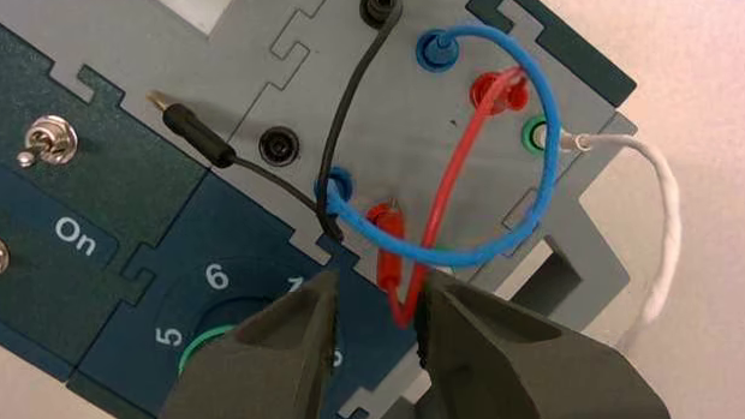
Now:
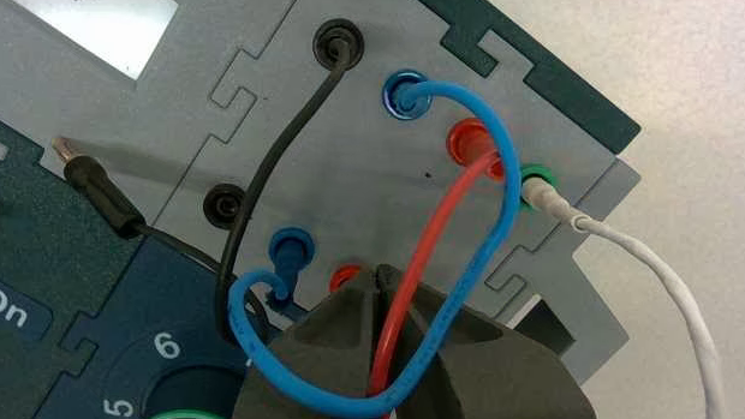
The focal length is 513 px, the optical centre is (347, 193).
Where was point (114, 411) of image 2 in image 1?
[165, 339]
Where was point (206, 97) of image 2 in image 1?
[267, 50]
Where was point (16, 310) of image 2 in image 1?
[86, 240]
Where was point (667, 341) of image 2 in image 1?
[669, 319]
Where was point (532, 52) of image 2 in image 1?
[543, 15]
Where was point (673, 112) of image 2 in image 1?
[669, 99]
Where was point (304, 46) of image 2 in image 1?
[352, 7]
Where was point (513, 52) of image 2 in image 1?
[527, 15]
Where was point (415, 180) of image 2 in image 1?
[442, 127]
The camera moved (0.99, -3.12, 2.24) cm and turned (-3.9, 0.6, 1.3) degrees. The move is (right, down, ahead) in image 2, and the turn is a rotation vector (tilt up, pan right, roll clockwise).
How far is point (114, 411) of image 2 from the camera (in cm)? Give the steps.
Match in image 1: (165, 339)
Lens distortion: small
With the camera's turn undone = (165, 339) rotated by (3.9, -0.6, -1.3) degrees = (165, 306)
Shift in y = 306 − 411 = -105 px
Pixels from centre = 306 − 193 = 113 px
Depth = (focal length × move down − pixels from centre × move ahead) ÷ shift = (513 × (-3.12) − 113 × 2.24) ÷ (-105) = (-1600.56 − 253.12) ÷ (-105) = -1853.68 ÷ (-105) = 17.7 cm
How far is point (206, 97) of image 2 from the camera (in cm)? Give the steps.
Match in image 1: (267, 50)
Lens distortion: small
With the camera's turn undone = (267, 50) rotated by (3.9, -0.6, -1.3) degrees = (256, 13)
Shift in y = 13 − 97 = -84 px
Pixels from centre = 13 − 193 = -180 px
Depth = (focal length × move down − pixels from centre × move ahead) ÷ shift = (513 × (-3.12) − (-180) × 2.24) ÷ (-84) = (-1600.56 − (-403.2)) ÷ (-84) = -1197.36 ÷ (-84) = 14.3 cm
